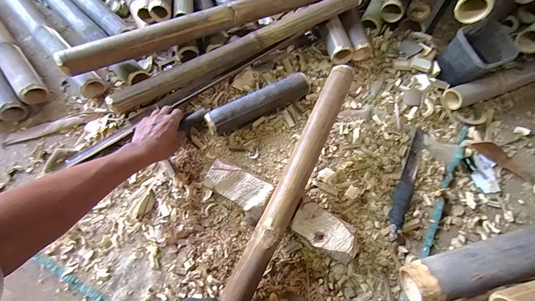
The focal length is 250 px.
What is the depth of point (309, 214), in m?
0.502
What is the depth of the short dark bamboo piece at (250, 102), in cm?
61.6
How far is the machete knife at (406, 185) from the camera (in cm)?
57.2
